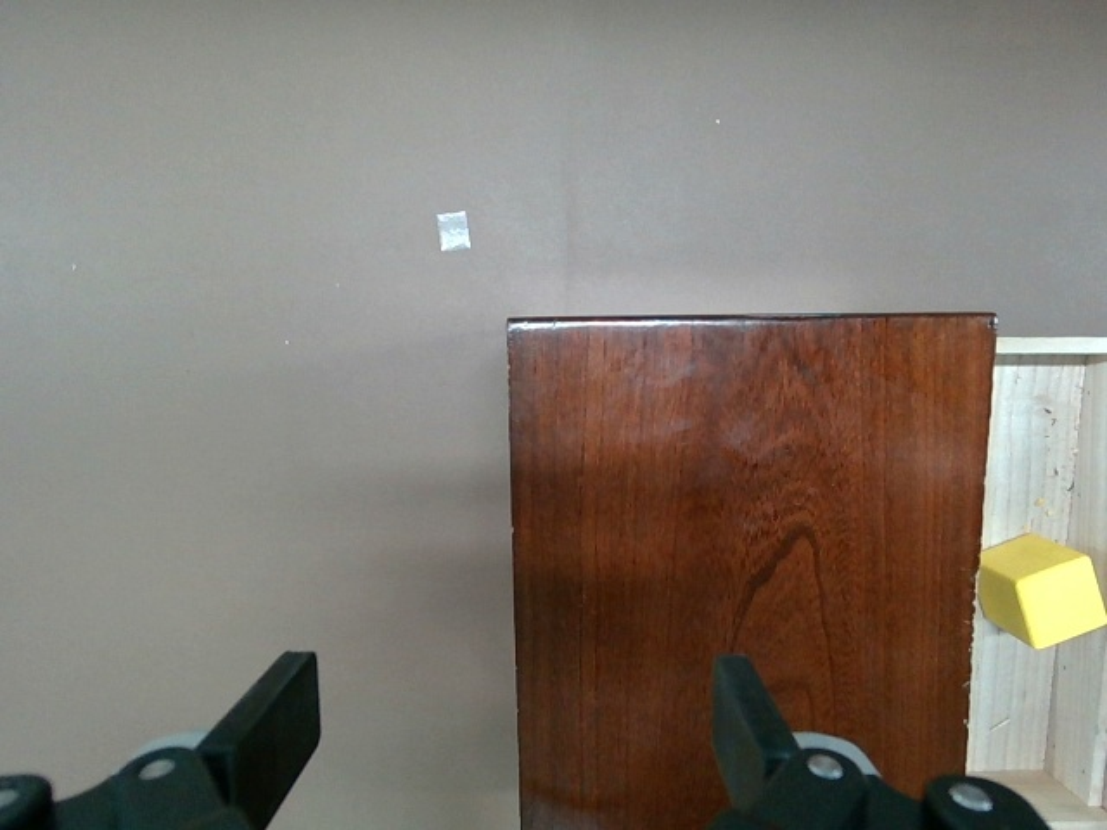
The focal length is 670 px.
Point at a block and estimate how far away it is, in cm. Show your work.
Position in the image: (1040, 588)
Edge pixels: (1020, 536), (1056, 644)
Size in pixels = √((1056 − 1020)² + (644 − 536)²) = 114 px
Real size ≈ 7.0 cm
Depth = focal length × real size ÷ size in pixels = 670 × 7.0 ÷ 114 = 41.1 cm
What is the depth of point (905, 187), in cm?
54.3
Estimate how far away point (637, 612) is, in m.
0.37
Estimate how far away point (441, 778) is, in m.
0.61
